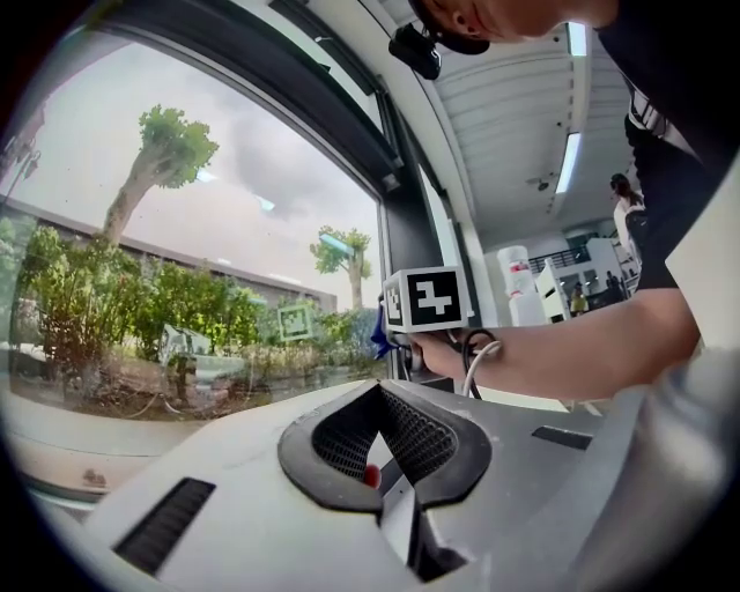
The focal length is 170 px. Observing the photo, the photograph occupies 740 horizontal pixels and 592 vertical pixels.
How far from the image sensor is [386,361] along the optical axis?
15.67 inches

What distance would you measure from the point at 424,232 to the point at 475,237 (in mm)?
3170

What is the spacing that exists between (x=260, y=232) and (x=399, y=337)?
25.0cm

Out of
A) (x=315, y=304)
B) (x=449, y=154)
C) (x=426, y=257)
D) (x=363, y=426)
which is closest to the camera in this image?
(x=363, y=426)

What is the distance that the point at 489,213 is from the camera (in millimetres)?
2906

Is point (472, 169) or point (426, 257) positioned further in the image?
point (472, 169)

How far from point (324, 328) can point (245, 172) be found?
28.6 centimetres

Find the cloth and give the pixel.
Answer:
(377,334)

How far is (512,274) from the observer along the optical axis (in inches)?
52.95

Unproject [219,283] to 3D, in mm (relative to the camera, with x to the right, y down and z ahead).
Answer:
(-186, -11, 169)

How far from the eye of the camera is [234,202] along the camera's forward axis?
0.19 meters

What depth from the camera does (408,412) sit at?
7.6 centimetres

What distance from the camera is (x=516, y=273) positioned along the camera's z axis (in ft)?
4.32

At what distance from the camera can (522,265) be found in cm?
128.9

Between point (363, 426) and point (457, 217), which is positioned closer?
point (363, 426)

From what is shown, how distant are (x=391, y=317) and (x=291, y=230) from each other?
215 mm

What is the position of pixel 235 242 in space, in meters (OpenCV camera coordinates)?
(-0.185, -0.068, 0.191)

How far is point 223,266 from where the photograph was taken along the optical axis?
6.91 inches
